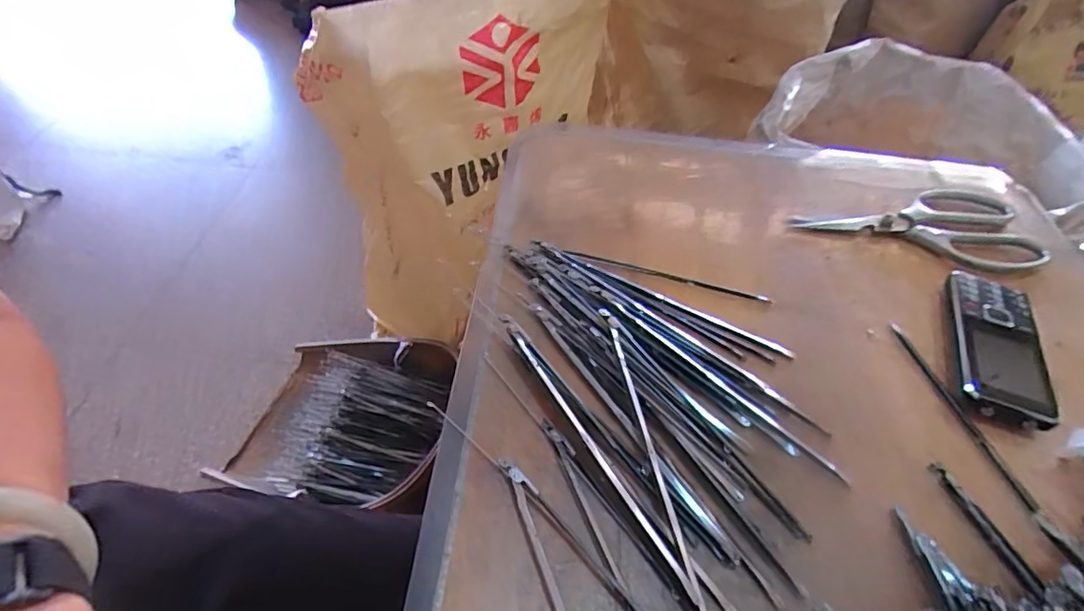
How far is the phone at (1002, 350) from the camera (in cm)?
37.7
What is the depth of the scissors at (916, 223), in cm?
46.3
